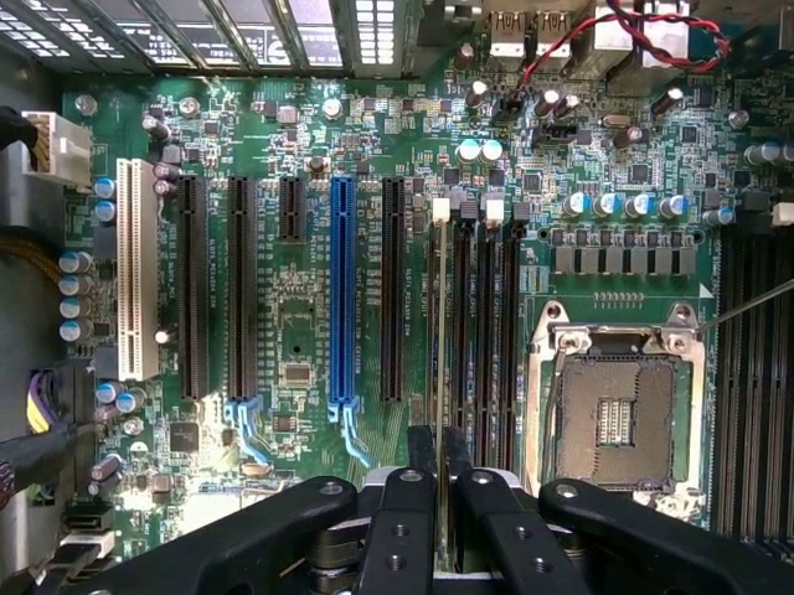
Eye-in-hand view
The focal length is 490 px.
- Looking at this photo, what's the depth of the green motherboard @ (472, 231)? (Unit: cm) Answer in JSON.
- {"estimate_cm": 19.2}
